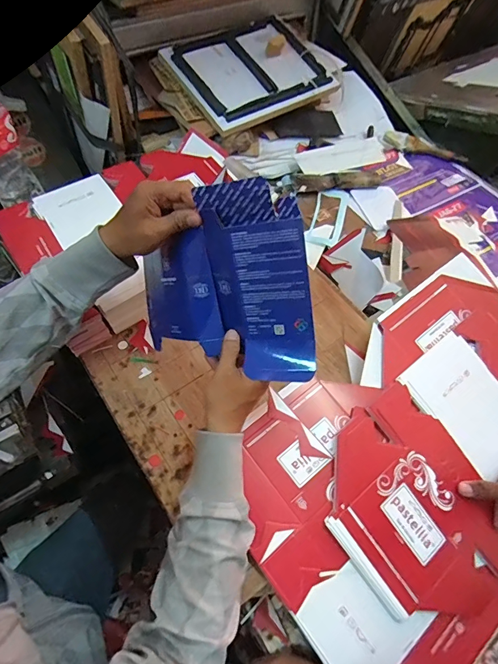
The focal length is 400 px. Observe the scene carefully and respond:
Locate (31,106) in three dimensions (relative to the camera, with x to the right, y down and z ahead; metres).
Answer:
(-0.519, -0.536, 0.955)

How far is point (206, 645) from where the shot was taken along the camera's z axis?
38.9 centimetres

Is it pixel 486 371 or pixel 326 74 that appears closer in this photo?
pixel 486 371

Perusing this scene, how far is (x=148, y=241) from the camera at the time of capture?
1.467 ft

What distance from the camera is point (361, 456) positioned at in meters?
0.520

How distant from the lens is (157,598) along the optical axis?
0.428 metres

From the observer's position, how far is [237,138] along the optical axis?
877mm

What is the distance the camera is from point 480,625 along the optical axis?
0.501 metres

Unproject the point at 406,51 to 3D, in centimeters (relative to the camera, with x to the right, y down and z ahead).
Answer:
(55.3, -97.9, 140.1)

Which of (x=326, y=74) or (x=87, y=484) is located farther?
(x=87, y=484)

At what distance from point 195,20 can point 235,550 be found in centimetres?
105.7

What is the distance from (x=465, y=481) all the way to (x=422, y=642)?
0.643 ft

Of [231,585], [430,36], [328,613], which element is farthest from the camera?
[430,36]

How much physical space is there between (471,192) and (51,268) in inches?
34.66

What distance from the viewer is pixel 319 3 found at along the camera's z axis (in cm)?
105.8

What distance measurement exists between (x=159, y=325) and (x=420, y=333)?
0.389 m

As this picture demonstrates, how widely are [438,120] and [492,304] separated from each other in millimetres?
715

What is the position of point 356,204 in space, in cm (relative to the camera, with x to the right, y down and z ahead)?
(22.7, -27.0, 84.6)

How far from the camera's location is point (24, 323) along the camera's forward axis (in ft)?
1.575

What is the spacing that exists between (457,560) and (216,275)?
1.548 ft

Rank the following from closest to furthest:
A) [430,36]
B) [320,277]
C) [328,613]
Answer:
[328,613]
[320,277]
[430,36]

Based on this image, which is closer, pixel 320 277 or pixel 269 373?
pixel 269 373

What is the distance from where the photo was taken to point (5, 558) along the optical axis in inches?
43.80
